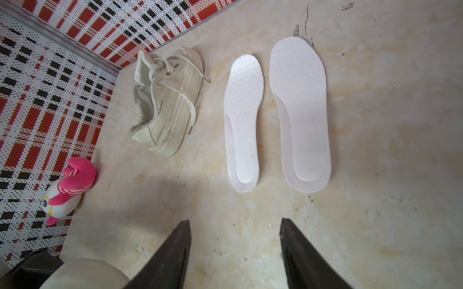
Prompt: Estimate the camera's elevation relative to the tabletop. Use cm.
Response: about 23.9 centimetres

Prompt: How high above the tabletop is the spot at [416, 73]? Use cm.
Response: about 0.0 centimetres

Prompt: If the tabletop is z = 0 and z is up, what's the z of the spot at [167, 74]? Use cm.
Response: about 7.8 centimetres

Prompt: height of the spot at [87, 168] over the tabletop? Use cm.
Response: about 3.4 centimetres

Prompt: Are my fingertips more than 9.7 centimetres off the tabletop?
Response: yes

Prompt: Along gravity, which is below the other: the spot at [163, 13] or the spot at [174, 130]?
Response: the spot at [174, 130]

